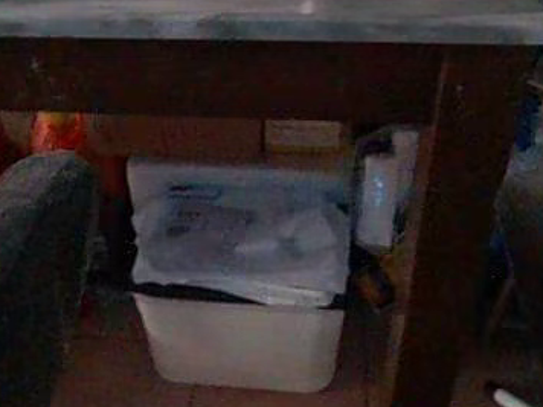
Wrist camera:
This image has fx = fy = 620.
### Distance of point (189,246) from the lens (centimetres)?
90.1 cm

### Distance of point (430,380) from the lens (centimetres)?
63.5 cm

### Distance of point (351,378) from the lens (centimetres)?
102.8 cm

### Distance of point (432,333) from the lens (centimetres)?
59.4 cm

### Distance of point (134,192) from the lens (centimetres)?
105.3 cm

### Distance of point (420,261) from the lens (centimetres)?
54.4 cm

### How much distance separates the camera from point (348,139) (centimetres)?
103.9 cm

